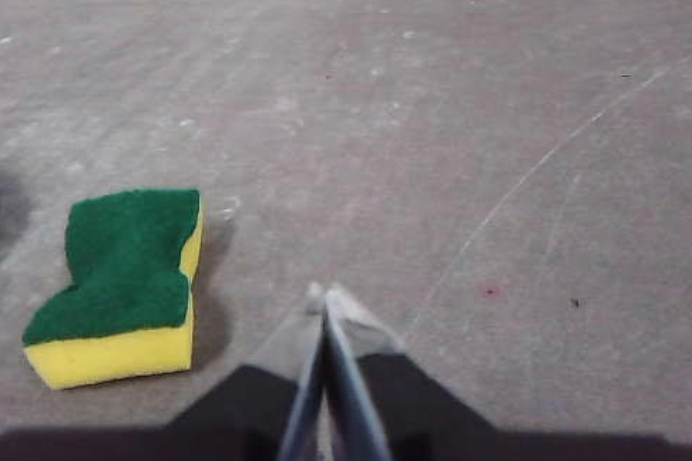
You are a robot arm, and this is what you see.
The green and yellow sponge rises 3.7 cm from the tabletop.
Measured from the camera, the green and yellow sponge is 26.5 cm away.
